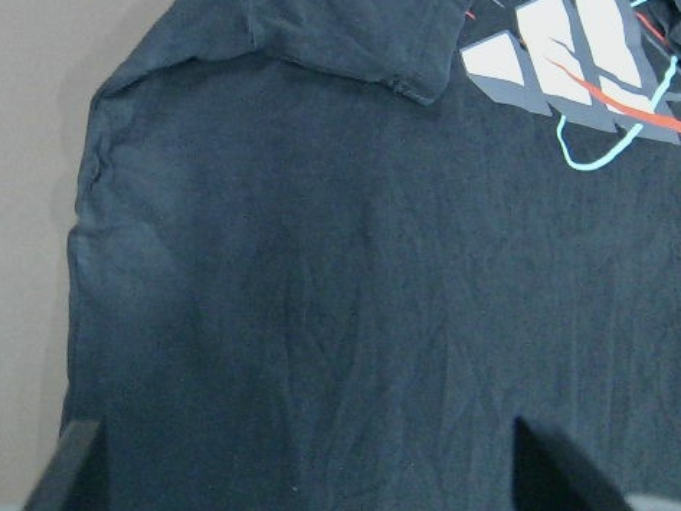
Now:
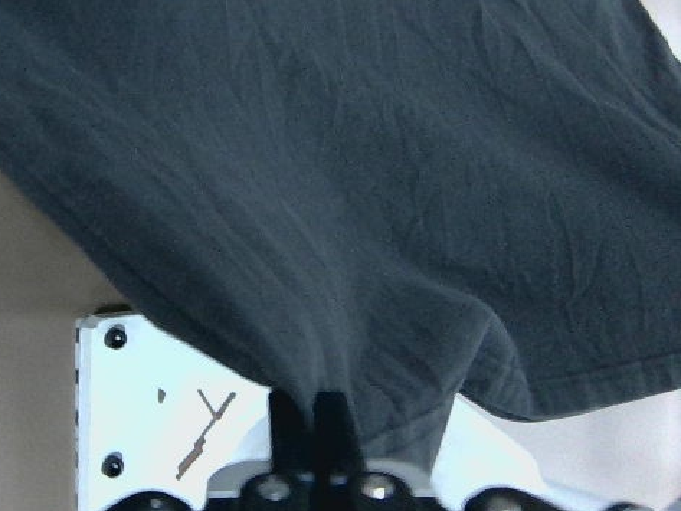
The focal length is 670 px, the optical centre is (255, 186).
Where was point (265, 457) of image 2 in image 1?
out of view
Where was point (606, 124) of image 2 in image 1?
out of view
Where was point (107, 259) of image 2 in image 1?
out of view
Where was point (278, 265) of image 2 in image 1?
out of view
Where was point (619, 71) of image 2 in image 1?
out of view
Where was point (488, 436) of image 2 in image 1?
out of view
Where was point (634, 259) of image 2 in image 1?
out of view
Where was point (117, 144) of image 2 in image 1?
out of view
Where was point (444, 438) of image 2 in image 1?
out of view
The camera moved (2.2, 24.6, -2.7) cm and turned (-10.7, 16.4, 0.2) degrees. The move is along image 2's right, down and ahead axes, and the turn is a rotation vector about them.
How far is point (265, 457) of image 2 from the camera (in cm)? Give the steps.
In image 1: out of view, so can't triangulate
Estimated depth ≈ 12.8 cm
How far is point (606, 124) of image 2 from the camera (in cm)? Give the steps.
In image 1: out of view, so can't triangulate
Estimated depth ≈ 45.3 cm
